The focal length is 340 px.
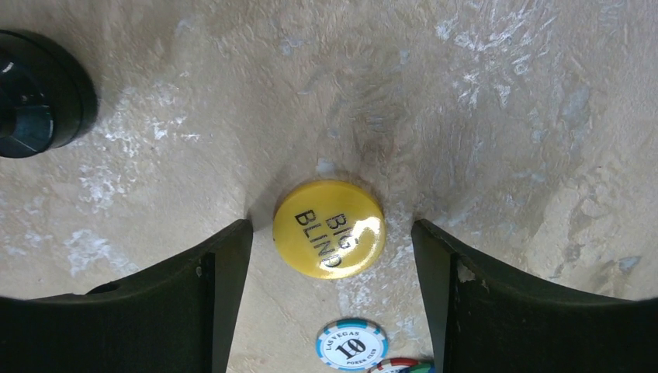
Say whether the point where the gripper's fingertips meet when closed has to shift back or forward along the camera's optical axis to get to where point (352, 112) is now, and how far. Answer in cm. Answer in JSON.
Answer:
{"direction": "back", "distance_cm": 2.1}

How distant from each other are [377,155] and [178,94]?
0.261ft

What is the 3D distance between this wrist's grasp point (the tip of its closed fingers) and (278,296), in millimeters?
52

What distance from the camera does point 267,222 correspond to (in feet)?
0.499

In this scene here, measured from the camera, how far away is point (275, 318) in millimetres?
180

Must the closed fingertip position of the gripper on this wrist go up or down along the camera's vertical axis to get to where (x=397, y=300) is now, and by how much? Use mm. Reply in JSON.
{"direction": "down", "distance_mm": 40}

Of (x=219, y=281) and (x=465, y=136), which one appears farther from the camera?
(x=465, y=136)

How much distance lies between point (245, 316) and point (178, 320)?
106mm

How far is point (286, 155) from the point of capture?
5.38 inches

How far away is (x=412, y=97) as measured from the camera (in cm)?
12.5

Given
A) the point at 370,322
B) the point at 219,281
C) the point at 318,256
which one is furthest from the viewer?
the point at 370,322

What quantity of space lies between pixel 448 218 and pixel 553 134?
53mm

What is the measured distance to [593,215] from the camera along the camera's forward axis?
0.148 m

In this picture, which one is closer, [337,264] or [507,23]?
[507,23]

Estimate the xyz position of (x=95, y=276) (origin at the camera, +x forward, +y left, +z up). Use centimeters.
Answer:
(16.8, 12.1, -4.2)

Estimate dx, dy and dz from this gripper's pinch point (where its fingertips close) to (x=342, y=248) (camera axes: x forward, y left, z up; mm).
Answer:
(2, -5, -10)

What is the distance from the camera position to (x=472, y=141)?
13.3 centimetres

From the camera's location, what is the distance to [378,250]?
0.500 ft

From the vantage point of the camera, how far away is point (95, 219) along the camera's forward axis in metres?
0.152

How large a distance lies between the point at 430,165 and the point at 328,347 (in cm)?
11.7

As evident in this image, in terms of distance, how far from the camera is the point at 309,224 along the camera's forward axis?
0.146 m

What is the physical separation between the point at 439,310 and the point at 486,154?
65 mm

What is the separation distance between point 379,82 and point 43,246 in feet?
0.569

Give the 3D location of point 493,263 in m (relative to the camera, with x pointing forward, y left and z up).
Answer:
(0.094, -0.044, -0.020)

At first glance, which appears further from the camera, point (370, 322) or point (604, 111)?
point (370, 322)

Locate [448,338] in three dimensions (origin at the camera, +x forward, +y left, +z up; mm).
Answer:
(104, -35, -45)

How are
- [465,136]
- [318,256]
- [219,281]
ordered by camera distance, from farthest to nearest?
[318,256] > [465,136] > [219,281]
